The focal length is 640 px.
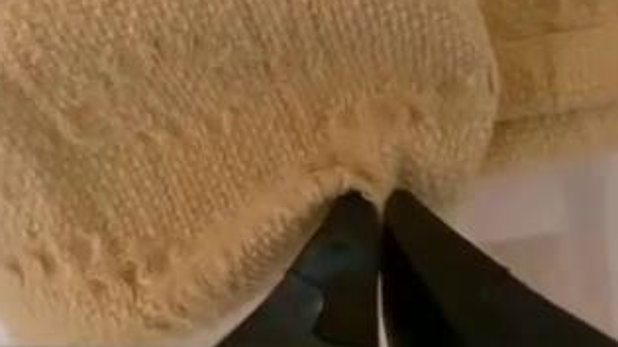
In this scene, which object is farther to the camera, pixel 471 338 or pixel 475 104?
pixel 475 104

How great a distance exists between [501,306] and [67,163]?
9.6 centimetres

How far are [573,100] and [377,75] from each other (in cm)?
4.1

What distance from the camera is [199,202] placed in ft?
0.43

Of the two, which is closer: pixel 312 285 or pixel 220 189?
pixel 312 285

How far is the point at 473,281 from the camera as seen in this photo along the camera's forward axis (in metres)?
0.07

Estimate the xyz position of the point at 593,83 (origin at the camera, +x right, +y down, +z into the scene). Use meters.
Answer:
(0.057, -0.018, 0.125)

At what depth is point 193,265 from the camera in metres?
0.13

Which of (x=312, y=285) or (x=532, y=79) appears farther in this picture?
(x=532, y=79)

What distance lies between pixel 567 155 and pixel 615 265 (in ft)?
0.12

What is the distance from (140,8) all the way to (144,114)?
0.02 meters

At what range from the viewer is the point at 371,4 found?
4.53 inches

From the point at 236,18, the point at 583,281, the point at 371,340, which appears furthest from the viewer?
the point at 583,281

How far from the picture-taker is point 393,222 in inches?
3.64

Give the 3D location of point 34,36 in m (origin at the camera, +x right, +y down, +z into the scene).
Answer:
(-0.053, -0.026, 0.120)

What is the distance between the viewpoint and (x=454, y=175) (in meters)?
0.13

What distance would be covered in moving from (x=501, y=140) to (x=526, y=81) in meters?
0.01

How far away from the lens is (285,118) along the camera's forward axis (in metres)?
0.13

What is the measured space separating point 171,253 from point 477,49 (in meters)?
0.07

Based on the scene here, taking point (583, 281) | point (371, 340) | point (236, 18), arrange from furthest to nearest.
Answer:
point (583, 281) > point (236, 18) > point (371, 340)

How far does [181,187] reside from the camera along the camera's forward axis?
132mm

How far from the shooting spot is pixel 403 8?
0.379ft

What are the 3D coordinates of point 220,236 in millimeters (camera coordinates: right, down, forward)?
(-18, 12, 131)
